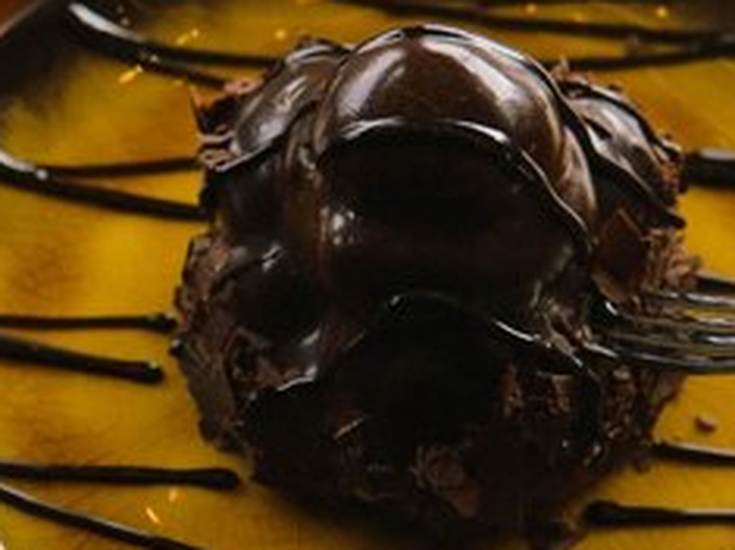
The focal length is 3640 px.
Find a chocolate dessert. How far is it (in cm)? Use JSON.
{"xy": [426, 276], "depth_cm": 61.3}
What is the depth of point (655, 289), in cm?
64.0
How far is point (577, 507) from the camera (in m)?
0.647
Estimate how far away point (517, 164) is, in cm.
60.6
